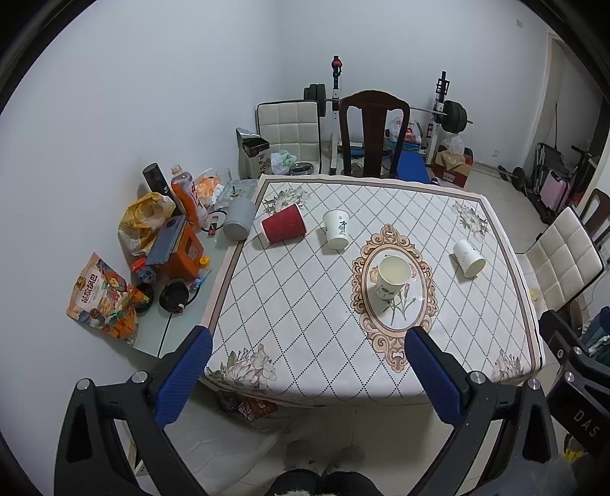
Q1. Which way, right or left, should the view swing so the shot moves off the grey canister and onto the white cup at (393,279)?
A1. right

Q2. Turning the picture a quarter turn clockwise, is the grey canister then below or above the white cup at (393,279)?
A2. above

